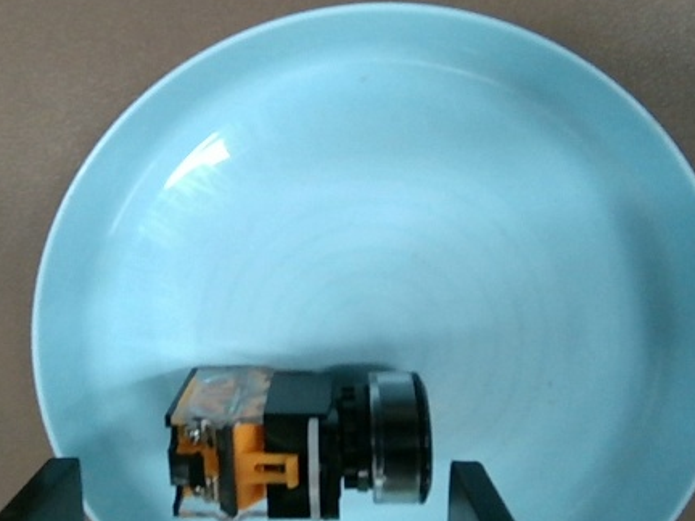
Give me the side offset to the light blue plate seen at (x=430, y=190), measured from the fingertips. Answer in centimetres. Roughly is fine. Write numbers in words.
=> right four centimetres
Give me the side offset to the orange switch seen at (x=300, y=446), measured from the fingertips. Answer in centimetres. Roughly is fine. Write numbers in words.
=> right one centimetre
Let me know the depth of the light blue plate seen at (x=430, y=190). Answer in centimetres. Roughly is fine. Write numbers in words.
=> seventeen centimetres
